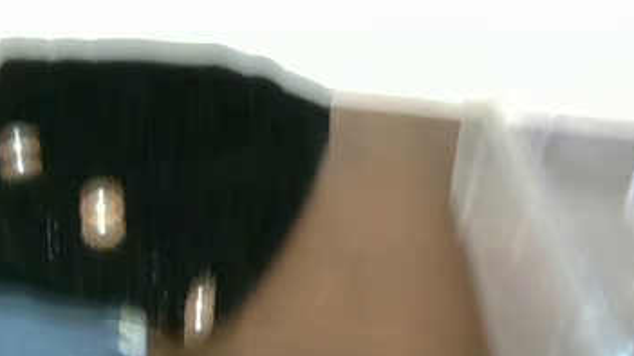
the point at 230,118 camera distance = 45.6 cm
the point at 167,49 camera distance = 61.3 cm
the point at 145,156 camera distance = 39.8 cm
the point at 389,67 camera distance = 62.2 cm
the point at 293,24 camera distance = 59.8 cm
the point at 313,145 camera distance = 46.4 cm
